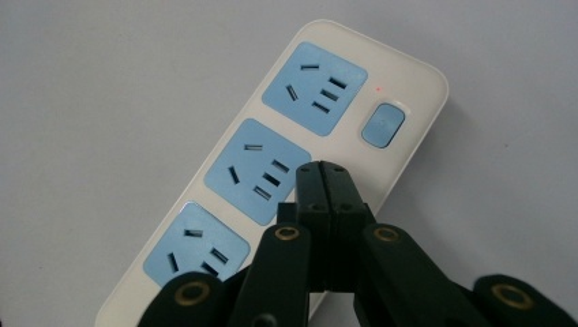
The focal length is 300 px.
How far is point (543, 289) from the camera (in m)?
0.12
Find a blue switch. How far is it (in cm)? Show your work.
Pixel: (382, 123)
Edge pixels: (371, 143), (395, 107)
Size in pixels = √((395 − 371)² + (143 − 107)²) = 43 px
Actual size ≈ 1.7 cm
Depth = focal length × actual size / size in pixels = 300 × 1.7 / 43 = 11.9 cm
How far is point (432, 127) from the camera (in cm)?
14.1
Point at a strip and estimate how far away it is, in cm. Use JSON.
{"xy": [314, 149], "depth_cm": 11.7}
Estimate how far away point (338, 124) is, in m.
0.12
